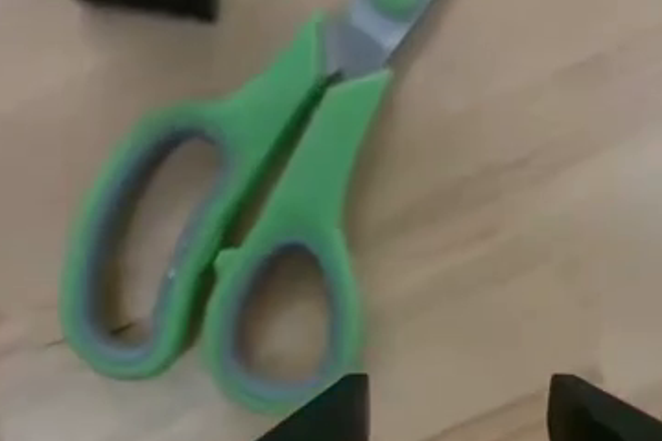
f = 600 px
Question: Please say if the green-handled scissors is on the left or right of the tool.
Answer: Left

Question: Tool tip moves 15cm along its heading. Still short of the green-handled scissors afterwards?
Answer: No

